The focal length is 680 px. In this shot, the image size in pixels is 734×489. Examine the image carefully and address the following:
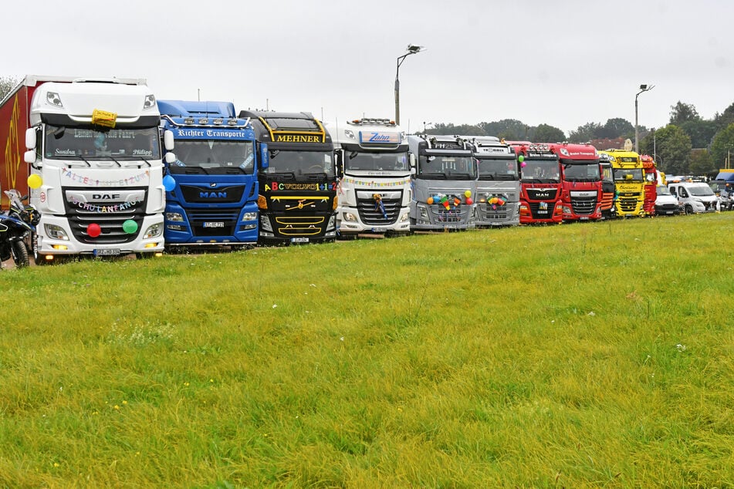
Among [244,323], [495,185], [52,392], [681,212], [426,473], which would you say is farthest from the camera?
[681,212]

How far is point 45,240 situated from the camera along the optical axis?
43.3 ft

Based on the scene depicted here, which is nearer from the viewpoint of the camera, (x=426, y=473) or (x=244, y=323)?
(x=426, y=473)

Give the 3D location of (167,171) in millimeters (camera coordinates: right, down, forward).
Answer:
(-4589, -1674, 15586)

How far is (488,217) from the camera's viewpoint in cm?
2359

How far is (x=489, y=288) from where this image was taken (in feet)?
28.0

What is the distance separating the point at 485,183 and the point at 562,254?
12430mm

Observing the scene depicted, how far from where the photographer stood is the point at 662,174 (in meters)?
38.9

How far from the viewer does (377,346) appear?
5.96 meters

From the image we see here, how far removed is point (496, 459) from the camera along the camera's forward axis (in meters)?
3.62

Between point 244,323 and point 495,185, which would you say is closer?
point 244,323

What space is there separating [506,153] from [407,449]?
21.5m

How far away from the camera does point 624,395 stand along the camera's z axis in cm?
439

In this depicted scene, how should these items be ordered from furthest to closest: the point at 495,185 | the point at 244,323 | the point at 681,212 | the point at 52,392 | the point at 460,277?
the point at 681,212
the point at 495,185
the point at 460,277
the point at 244,323
the point at 52,392

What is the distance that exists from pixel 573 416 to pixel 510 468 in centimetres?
78

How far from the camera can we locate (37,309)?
7.84m

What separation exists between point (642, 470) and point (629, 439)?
345 millimetres

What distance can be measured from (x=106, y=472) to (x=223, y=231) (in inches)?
496

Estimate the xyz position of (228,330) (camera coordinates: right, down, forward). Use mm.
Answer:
(-1343, 836, 6598)

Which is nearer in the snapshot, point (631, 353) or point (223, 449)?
point (223, 449)

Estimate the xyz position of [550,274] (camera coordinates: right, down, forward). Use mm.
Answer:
(2517, 407, 9305)

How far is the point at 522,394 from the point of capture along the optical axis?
4.56m

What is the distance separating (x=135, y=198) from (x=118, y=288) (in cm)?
459
